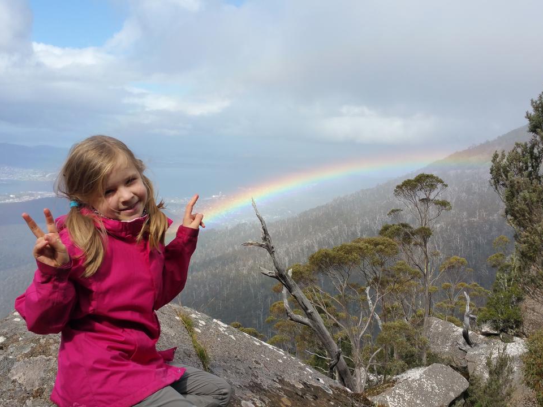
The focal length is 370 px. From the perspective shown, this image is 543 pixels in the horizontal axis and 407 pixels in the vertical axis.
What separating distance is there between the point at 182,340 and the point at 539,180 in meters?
18.3

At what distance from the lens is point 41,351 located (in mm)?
3821

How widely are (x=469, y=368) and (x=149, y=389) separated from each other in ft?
55.2

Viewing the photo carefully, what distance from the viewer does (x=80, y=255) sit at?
2.19 metres

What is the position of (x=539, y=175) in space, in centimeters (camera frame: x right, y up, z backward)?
(1243, 130, -1769)

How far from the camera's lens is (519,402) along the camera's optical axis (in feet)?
39.6

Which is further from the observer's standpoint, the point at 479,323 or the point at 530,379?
the point at 479,323

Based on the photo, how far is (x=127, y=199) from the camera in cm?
254

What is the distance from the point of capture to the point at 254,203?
6.85m

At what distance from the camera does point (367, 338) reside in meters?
29.6

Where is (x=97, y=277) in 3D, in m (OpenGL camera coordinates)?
(-1.10, -0.47, -2.33)

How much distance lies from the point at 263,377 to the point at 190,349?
0.95m

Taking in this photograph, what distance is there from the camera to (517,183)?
15980 millimetres

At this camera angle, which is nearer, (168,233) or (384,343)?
(168,233)

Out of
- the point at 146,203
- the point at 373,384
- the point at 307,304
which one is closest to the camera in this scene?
the point at 146,203

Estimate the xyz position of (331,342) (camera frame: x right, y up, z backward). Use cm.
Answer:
(132, -307, -828)

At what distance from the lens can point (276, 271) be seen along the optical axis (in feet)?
26.2

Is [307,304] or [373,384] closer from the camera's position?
[307,304]

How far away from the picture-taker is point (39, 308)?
2048mm

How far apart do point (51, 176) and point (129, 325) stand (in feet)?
4.26

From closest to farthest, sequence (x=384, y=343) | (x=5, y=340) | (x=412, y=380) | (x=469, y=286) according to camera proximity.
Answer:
(x=5, y=340) → (x=412, y=380) → (x=384, y=343) → (x=469, y=286)

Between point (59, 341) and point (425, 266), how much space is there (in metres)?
26.1

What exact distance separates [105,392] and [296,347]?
31.8 meters
